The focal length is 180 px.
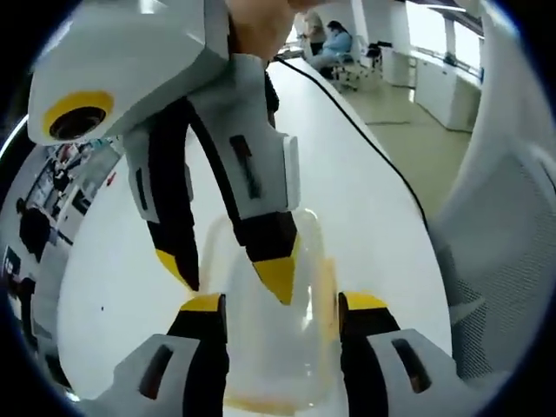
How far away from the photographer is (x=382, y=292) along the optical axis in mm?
163

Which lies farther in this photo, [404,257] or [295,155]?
[404,257]

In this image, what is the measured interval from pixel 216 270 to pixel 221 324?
0.543 ft

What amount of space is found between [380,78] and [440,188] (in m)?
3.090

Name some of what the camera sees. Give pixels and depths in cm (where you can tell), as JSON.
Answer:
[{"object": "seated person", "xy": [335, 43]}, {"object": "white mesh chair", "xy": [504, 252]}, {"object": "white desk", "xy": [365, 216], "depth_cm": 22.3}, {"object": "clear plastic food container", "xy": [269, 321]}, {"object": "black cable", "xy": [376, 148]}]

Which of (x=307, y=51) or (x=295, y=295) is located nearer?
(x=295, y=295)

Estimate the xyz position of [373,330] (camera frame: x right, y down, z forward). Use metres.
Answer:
(0.039, 0.053, 0.060)

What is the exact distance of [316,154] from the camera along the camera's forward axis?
0.317 m

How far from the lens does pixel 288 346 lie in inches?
5.99

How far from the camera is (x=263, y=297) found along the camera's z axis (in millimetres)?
191

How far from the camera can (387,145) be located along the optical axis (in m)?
1.500

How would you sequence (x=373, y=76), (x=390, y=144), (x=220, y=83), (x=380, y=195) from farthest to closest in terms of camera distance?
1. (x=373, y=76)
2. (x=390, y=144)
3. (x=380, y=195)
4. (x=220, y=83)

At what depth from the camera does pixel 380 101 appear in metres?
2.083

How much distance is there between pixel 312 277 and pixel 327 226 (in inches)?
2.69

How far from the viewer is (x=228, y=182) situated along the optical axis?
0.074m

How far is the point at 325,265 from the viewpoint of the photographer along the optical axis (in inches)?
7.82

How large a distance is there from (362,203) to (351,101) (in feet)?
8.626

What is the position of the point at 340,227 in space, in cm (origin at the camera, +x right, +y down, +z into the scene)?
(7.3, 2.2, 22.3)
